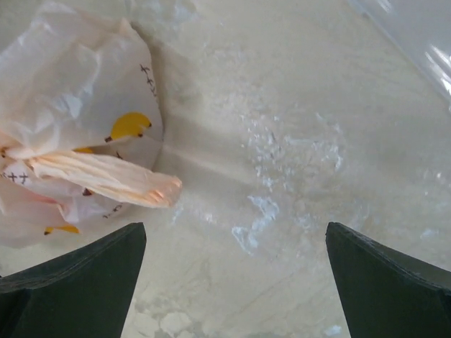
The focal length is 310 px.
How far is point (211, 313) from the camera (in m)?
0.33
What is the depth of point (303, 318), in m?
0.29
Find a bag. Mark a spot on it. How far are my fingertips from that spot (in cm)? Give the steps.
Where the fingertips would meet: at (234, 232), depth ~ 14.8 cm
Bag: at (40, 160), depth ~ 26.7 cm
Forward = object depth - fingertip depth = 26.7 - 14.8 = 11.9 cm
Right of the fingertips ~ -16.9 cm
Down from the fingertips ~ -4.1 cm
Straight-line distance = sqrt(forward**2 + right**2 + down**2) = sqrt(11.9**2 + (-16.9)**2 + (-4.1)**2) = 21.1 cm
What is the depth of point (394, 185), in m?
0.25
